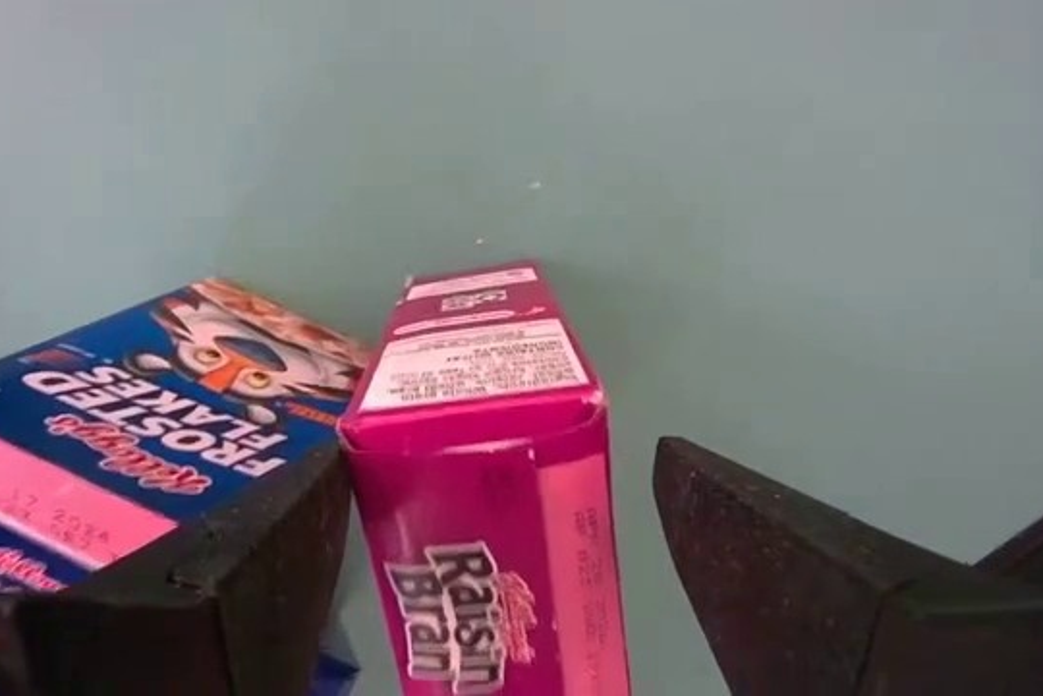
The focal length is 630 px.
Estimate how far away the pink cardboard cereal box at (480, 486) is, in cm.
10.0
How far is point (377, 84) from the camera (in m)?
0.193
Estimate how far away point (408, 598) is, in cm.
10.3
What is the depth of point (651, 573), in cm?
24.3
